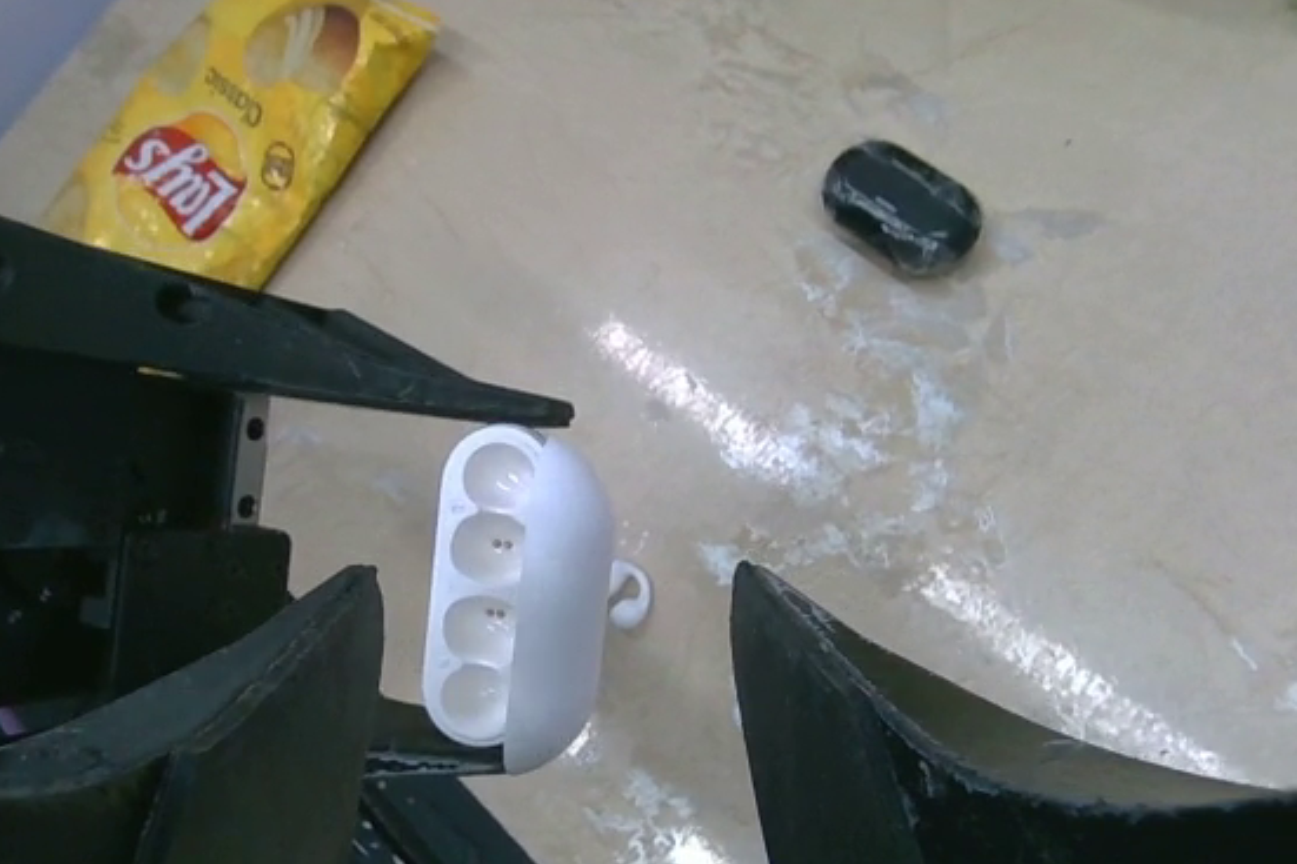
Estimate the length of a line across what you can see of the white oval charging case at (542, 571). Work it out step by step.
Actual size: about 7.0 cm
Edges: (523, 772), (555, 441)
Size in the image = sqrt((555 - 523)^2 + (772 - 441)^2) = 333 px
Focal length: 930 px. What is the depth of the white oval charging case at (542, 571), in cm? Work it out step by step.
Distance = focal length * actual size / size in the image = 930 * 7.0 / 333 = 19.5 cm
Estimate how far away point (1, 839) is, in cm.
4.8
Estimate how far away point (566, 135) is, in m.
0.452
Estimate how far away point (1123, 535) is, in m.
0.328
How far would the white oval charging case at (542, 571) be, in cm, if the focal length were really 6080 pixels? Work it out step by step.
Distance = focal length * actual size / size in the image = 6080 * 7.0 / 333 = 127.8 cm
